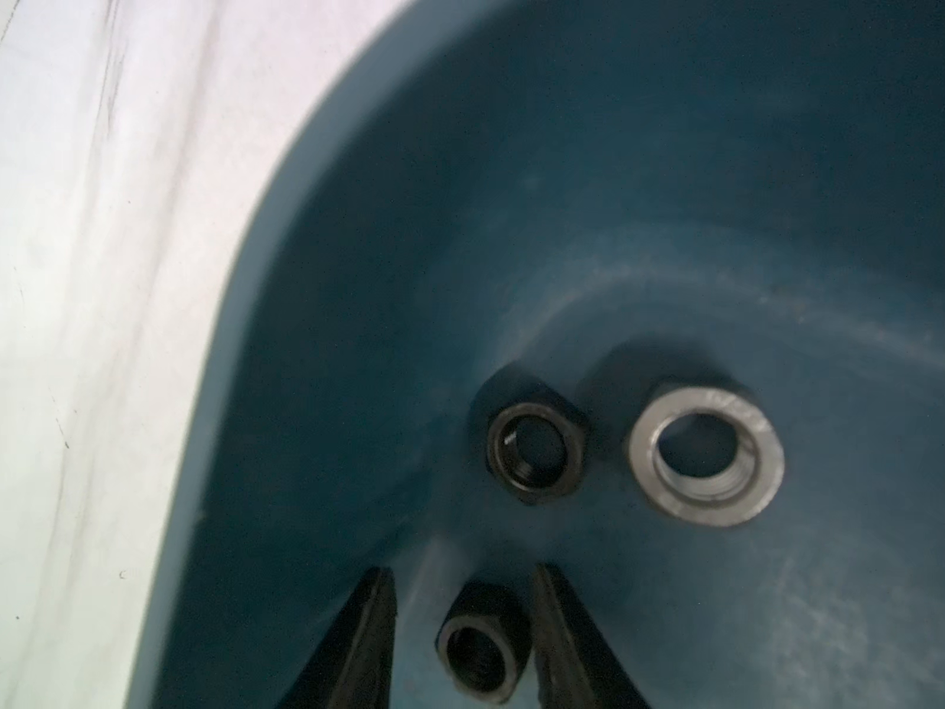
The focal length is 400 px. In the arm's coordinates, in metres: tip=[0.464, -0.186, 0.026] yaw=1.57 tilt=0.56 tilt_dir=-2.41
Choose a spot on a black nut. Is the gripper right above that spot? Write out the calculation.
Black nut: pixel (485, 650)
Going straight down, the gripper lands at: (462, 565)
Offset right in the picture ≈ 0.007 m
Offset up in the picture ≈ -0.016 m
Picture right, in the arm's axes = (cos(yaw), sin(yaw)) = (cos(1.57), sin(1.57)) = (0.001, 1.000)
Picture up, in the arm's axes = (-sin(yaw), cos(yaw)) = (-1.000, 0.001)
Move = offset right × picture right + offset up × picture up = 0.007 × (0.001, 1.000) + (-0.016) × (-1.000, 0.001) = (0.016, 0.007) m
Goal = tip + move = (0.464, -0.186) + (0.016, 0.007) = (0.480, -0.179) m
Length of the move = √(0.016² + 0.007²) = 0.017 m
Lined up (within 0.02 m)? 0.017 < 0.02, so yes
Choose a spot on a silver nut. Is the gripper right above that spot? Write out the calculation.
Silver nut: pixel (706, 454)
Going straight down, the gripper lands at: (462, 565)
Offset right in the picture ≈ 0.052 m
Offset up in the picture ≈ 0.033 m
Picture right, in the arm's axes = (cos(yaw), sin(yaw)) = (cos(1.57), sin(1.57)) = (0.001, 1.000)
Picture up, in the arm's axes = (-sin(yaw), cos(yaw)) = (-1.000, 0.001)
Move = offset right × picture right + offset up × picture up = 0.052 × (0.001, 1.000) + 0.033 × (-1.000, 0.001) = (-0.033, 0.052) m
Goal = tip + move = (0.464, -0.186) + (-0.033, 0.052) = (0.431, -0.134) m
Length of the move = √((-0.033)² + 0.052²) = 0.062 m
Lined up (within 0.02 m)? 0.062 ≥ 0.02, so no
